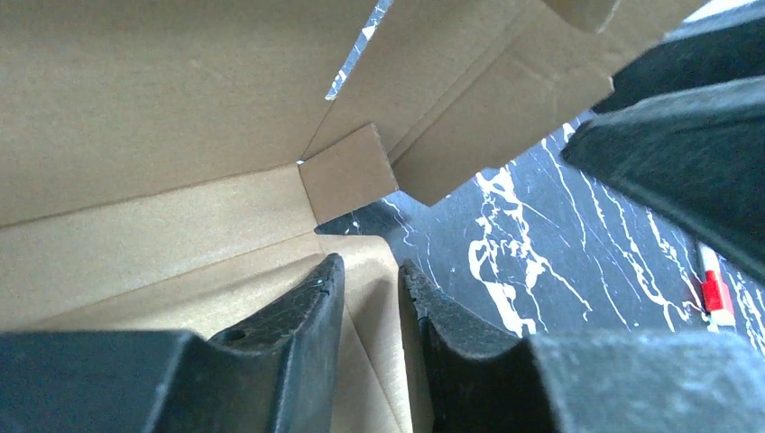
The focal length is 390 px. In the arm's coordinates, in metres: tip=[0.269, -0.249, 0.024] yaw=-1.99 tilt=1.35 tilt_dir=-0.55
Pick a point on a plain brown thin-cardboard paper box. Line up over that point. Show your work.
Plain brown thin-cardboard paper box: at (166, 110)
Spot straight below the gripper: (360, 271)
Gap right in the image ≈ -0.076 m
Gap up in the image ≈ 0.013 m
Image right, in the arm's axes = (cos(yaw), sin(yaw)) = (cos(-1.99), sin(-1.99)) = (-0.407, -0.913)
Image up, in the arm's axes = (-sin(yaw), cos(yaw)) = (0.913, -0.407)
Move = gap right × image right + gap up × image up = -0.076 × (-0.407, -0.913) + 0.013 × (0.913, -0.407) = (0.043, 0.064) m
Target = tip + move = (0.269, -0.249) + (0.043, 0.064) = (0.312, -0.185) m
Distance to move = √(0.043² + 0.064²) = 0.077 m
Lined up to begin with (within 0.02 m)? 0.077 ≥ 0.02, so no
